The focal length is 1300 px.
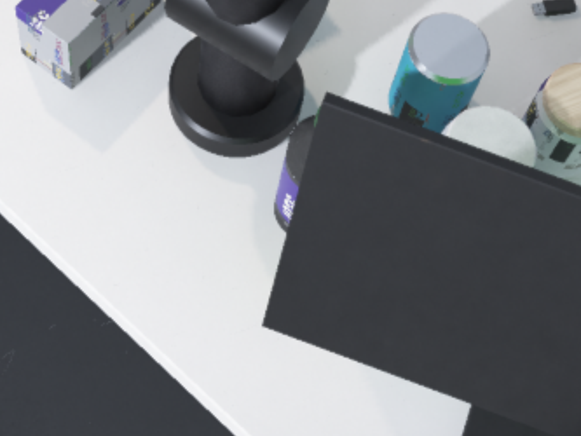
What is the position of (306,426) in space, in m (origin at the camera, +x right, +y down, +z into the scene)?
(0.013, 0.174, 1.099)

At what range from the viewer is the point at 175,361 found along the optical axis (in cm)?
111.0

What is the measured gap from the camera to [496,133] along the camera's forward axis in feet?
3.606

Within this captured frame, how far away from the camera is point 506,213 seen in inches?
28.62

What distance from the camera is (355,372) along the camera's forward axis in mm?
1122

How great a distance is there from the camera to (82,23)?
1.136 meters

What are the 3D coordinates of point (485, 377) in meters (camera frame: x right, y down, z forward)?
(0.144, 0.117, 0.958)

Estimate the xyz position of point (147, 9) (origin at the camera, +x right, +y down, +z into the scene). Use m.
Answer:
(-0.135, -0.197, 1.231)

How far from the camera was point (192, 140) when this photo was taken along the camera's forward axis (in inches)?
46.60

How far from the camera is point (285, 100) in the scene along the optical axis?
1181 mm

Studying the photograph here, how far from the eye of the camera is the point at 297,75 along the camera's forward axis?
3.912 ft

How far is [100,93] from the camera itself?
120.3 centimetres
